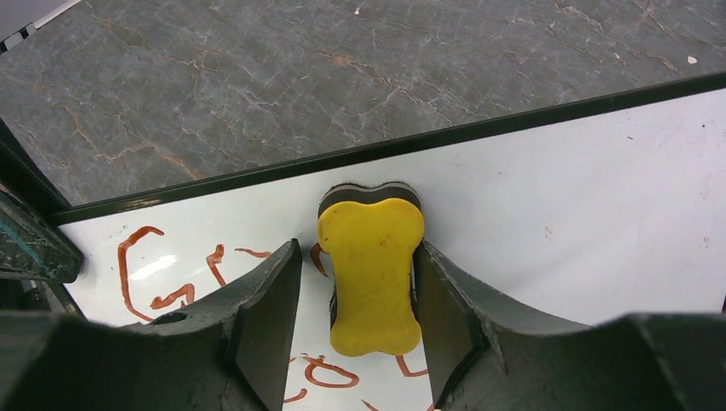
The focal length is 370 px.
Out of the spot at column 358, row 32 and the spot at column 286, row 314, closest to the camera is the spot at column 286, row 314.
The spot at column 259, row 282 has a depth from the camera of 3.9 in.
Measured from the camera, the spot at column 687, row 36 is 12.0 in away.
Of the spot at column 542, row 293 and the spot at column 299, row 209, the one sitting further away is the spot at column 542, row 293.
The camera is separated from the spot at column 604, row 309 by 7.2 in.
